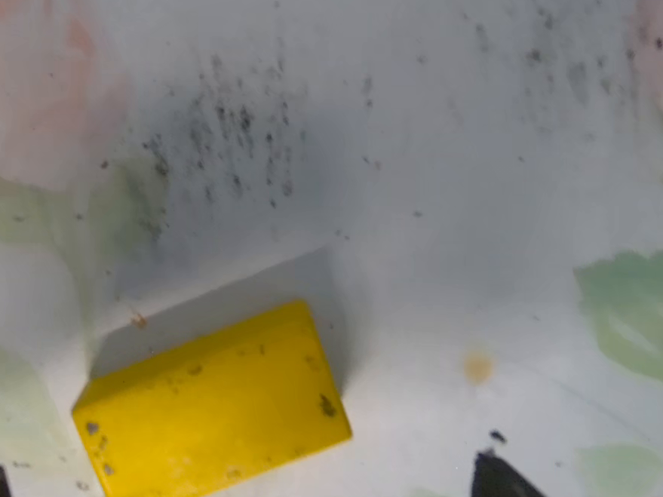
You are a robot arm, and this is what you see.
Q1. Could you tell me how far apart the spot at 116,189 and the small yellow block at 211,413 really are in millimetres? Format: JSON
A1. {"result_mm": 54}

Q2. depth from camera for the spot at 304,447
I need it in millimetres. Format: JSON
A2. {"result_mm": 122}

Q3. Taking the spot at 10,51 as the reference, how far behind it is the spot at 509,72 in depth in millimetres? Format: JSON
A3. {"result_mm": 24}

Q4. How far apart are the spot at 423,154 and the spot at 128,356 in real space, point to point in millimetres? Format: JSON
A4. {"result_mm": 88}

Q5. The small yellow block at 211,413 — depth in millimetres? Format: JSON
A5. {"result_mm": 117}

